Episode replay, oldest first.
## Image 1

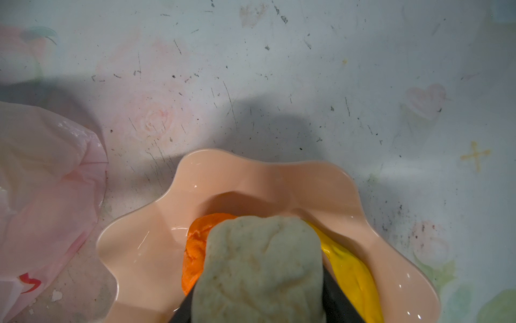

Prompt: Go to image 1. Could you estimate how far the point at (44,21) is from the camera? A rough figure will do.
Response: ~22 cm

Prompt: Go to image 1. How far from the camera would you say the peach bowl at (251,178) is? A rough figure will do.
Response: ~15 cm

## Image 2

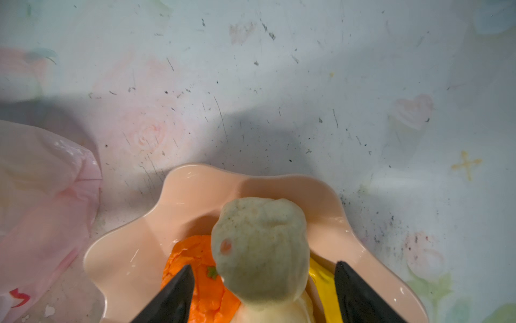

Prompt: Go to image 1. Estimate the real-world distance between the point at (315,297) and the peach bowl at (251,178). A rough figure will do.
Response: ~9 cm

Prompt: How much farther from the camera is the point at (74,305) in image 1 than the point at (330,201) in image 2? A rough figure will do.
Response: 10 cm

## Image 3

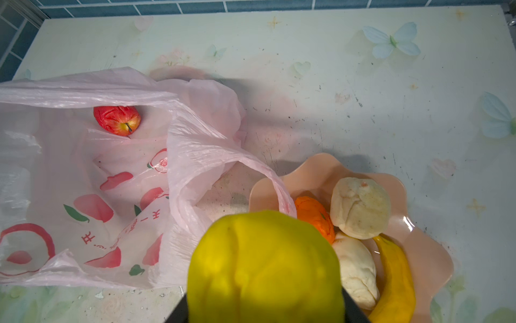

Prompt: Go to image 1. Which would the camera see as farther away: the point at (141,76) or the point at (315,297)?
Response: the point at (141,76)

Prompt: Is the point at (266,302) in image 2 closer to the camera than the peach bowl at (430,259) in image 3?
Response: yep

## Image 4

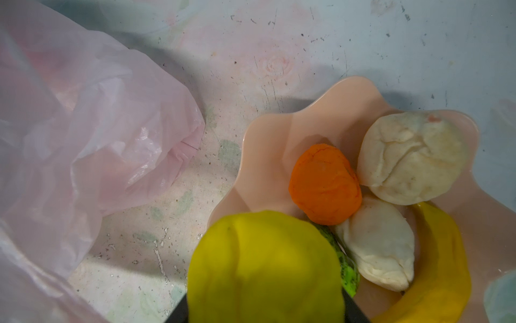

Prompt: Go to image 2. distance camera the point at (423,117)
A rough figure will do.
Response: ~18 cm

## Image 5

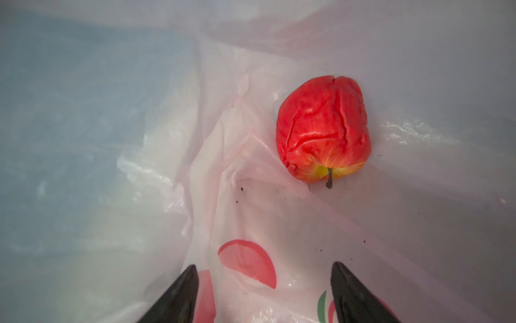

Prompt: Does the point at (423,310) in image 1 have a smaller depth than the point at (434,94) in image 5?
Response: yep

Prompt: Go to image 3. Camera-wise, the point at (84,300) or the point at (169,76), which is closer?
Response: the point at (84,300)

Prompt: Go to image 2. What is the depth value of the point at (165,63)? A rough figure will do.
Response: ~21 cm

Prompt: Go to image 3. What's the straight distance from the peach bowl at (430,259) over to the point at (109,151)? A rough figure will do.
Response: ~52 cm

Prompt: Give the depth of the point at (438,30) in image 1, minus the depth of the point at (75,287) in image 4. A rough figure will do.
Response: -6 cm

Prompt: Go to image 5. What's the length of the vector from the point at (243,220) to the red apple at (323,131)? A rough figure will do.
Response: ~11 cm

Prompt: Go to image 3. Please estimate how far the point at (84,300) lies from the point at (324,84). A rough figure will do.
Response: ~55 cm

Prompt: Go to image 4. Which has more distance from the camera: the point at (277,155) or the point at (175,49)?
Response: the point at (175,49)

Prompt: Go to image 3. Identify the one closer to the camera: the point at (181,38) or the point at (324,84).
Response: the point at (324,84)

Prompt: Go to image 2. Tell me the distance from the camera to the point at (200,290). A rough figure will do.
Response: ~13 cm

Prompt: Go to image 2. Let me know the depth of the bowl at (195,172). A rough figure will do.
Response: ~13 cm

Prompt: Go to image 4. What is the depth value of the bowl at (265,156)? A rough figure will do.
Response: ~19 cm

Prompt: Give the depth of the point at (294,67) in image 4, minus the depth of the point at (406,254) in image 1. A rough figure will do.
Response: 6 cm

